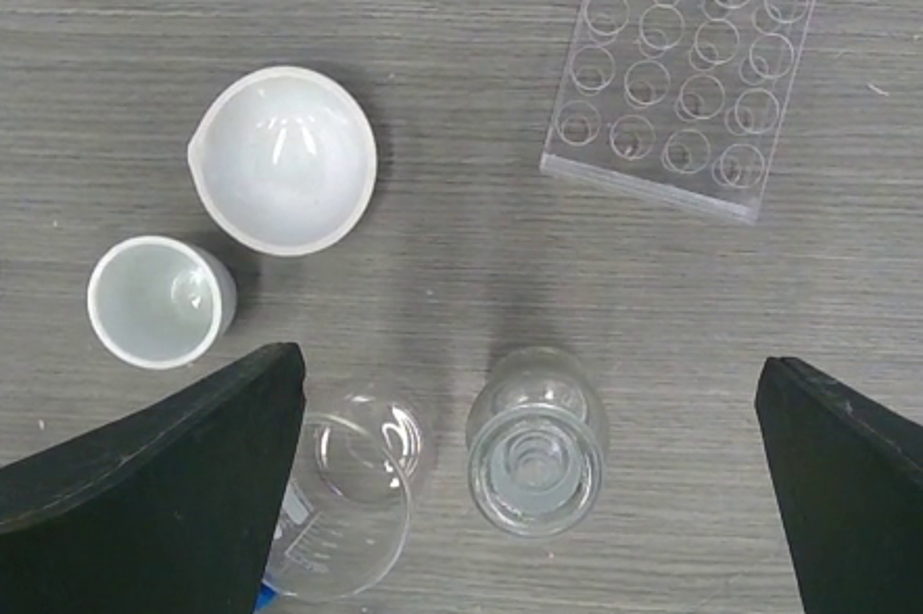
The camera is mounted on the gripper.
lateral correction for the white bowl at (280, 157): Left 9.1 centimetres
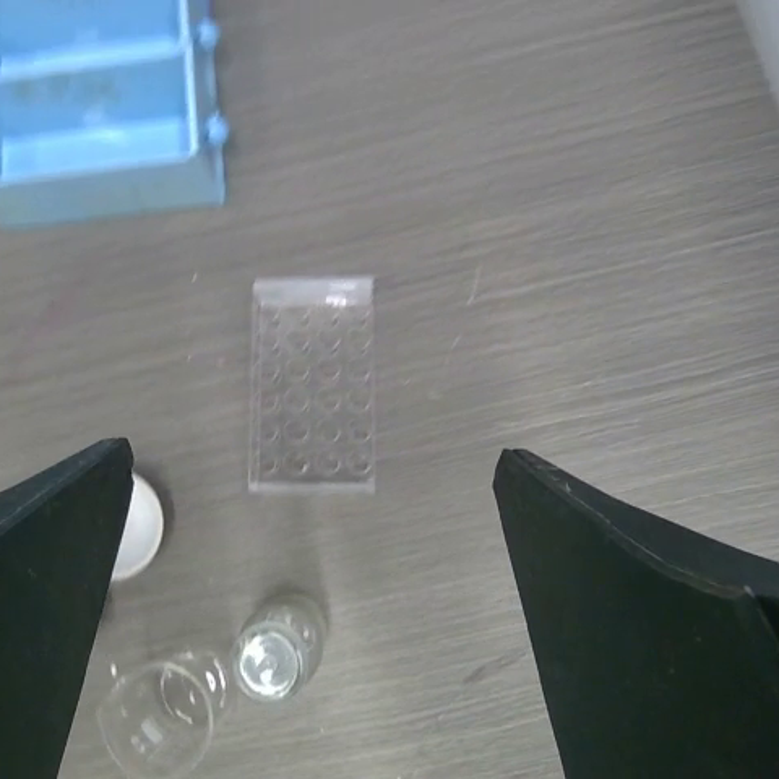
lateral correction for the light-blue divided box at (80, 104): Left 16.7 centimetres
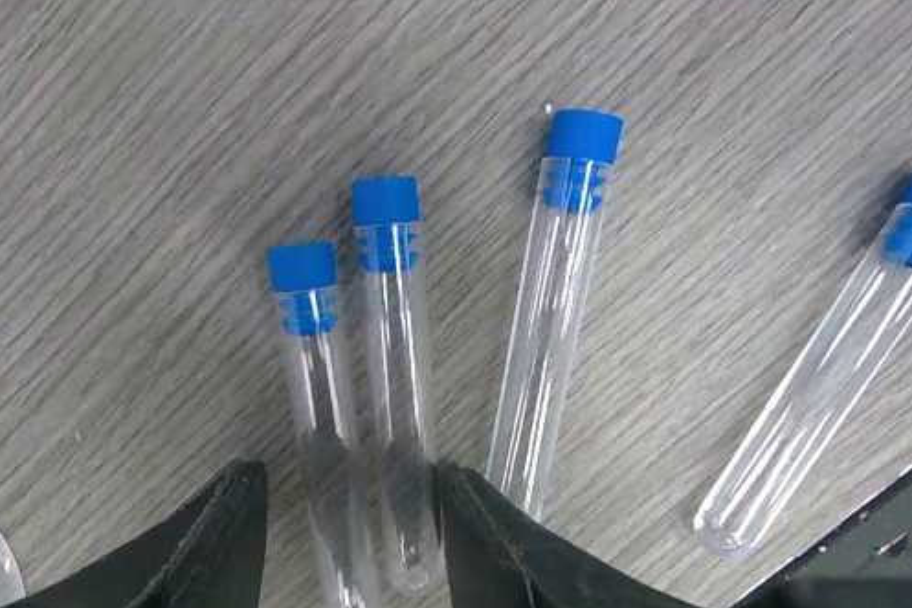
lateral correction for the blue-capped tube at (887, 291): Right 10.6 centimetres
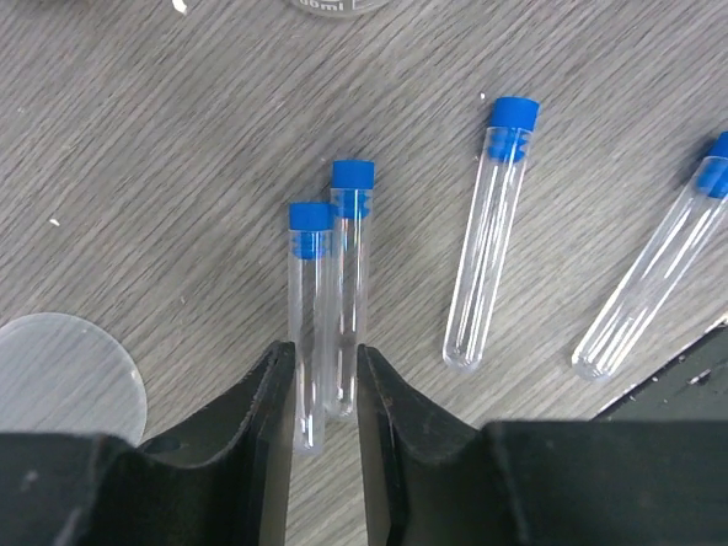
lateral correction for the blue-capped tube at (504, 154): Right 5.4 centimetres
